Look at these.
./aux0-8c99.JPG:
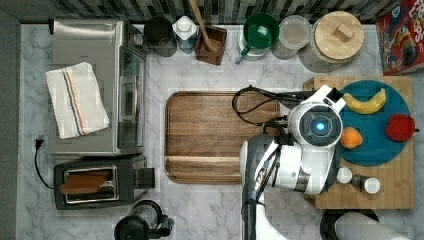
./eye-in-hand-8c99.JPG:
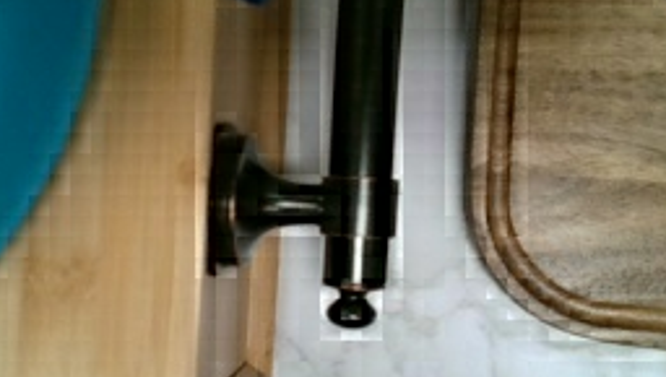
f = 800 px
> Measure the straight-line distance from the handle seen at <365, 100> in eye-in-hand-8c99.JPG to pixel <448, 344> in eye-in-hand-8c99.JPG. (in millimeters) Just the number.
132
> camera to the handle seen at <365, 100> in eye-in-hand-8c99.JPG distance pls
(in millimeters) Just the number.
256
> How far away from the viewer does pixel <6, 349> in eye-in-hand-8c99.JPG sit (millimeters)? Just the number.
227
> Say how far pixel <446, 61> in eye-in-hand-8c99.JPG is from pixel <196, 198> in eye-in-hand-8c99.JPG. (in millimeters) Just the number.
156
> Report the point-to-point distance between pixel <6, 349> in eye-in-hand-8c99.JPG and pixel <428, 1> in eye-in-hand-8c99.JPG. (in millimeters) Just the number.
215
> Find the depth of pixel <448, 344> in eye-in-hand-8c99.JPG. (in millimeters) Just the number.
340
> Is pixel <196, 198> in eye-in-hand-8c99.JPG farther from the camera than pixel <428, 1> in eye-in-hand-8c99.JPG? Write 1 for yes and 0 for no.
0
